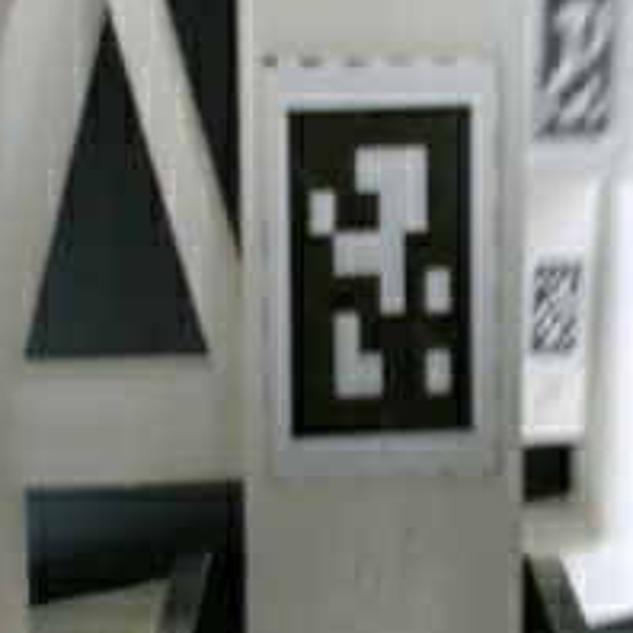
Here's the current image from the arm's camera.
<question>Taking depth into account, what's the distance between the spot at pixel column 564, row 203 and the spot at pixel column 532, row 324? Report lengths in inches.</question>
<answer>Around 1.2 in, point to point.</answer>
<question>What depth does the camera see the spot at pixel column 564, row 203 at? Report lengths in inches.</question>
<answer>I'd estimate 8.2 in.</answer>
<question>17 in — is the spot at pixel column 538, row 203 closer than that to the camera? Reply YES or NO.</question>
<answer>YES.</answer>
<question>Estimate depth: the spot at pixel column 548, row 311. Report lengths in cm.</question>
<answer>Depth: 21.3 cm.</answer>
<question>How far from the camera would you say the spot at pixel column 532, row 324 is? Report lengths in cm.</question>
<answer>About 21.5 cm from the camera.</answer>
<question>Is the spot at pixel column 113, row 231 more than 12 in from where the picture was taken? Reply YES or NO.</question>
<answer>NO.</answer>
